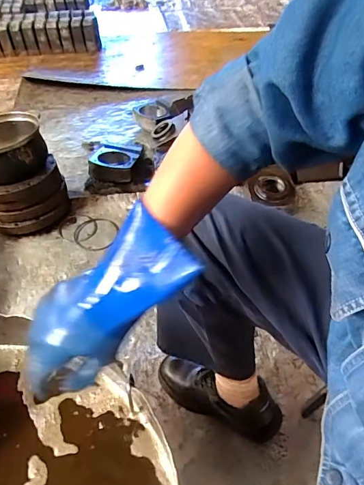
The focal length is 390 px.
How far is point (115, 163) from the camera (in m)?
1.411
